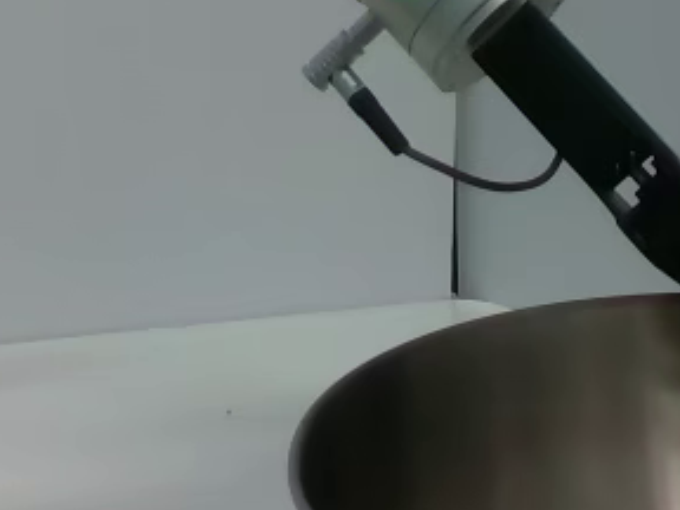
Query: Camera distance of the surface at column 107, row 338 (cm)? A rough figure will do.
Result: Estimated at 89 cm.
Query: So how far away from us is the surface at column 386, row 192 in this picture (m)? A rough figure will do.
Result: Somewhere near 0.99 m.
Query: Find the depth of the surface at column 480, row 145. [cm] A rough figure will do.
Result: About 100 cm from the camera.
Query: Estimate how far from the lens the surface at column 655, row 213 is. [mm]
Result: Maybe 428 mm.
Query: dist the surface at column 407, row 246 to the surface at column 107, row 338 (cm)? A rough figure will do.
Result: Best guess: 23 cm.
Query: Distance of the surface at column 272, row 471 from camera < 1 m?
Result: yes
